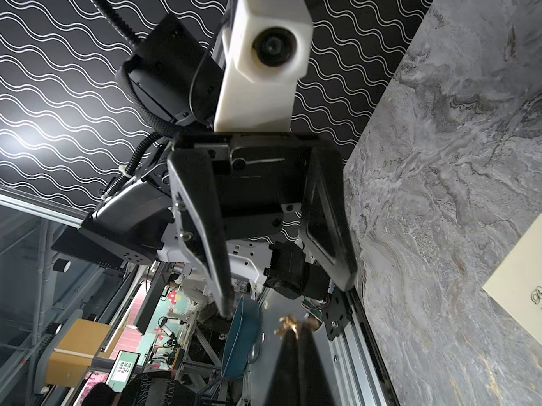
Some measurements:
larger camera distance point (101, 253) or point (479, 269) = Point (101, 253)
point (205, 266) depth value = 147 mm
Euclidean point (149, 232)–point (319, 52) = 535 mm
